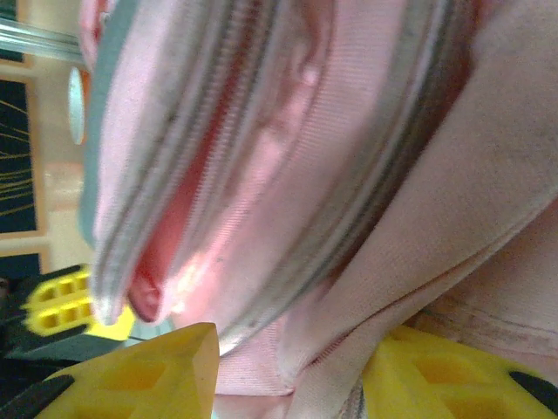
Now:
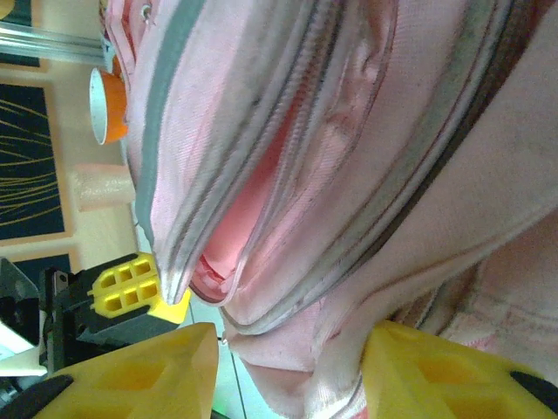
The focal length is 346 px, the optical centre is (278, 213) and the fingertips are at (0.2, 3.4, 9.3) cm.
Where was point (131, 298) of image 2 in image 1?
[70, 315]
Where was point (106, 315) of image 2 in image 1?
[41, 333]
